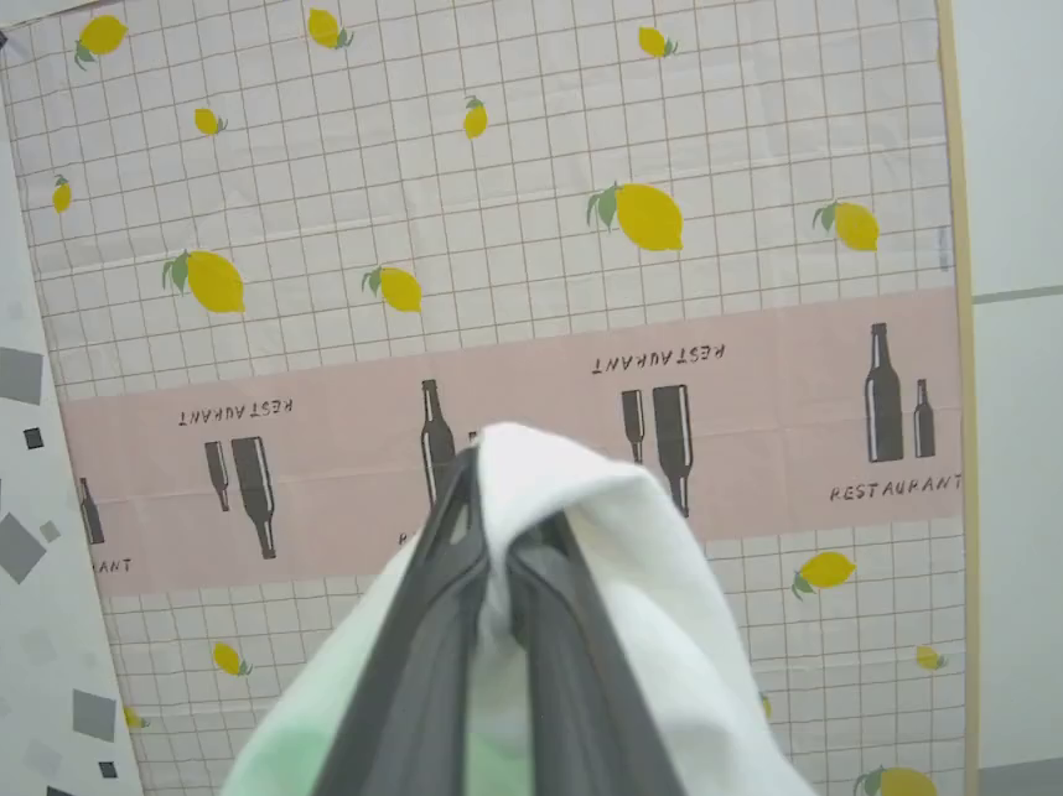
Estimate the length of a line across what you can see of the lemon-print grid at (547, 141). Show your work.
Physical span ≈ 120.4 cm
Endpoints: (26, 209), (940, 90)
Span in pixels = √((940 - 26)² + (209 - 90)²) = 922 px
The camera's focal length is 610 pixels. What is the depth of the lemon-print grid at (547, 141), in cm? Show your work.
Depth = focal length · physical span / span in pixels = 610 · 120.4 / 922 = 79.7 cm
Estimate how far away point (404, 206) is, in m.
0.789
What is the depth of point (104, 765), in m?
0.936
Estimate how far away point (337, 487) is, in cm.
84.6
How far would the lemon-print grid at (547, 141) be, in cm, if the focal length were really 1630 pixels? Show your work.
Depth = focal length · physical span / span in pixels = 1630 · 120.4 / 922 = 212.9 cm
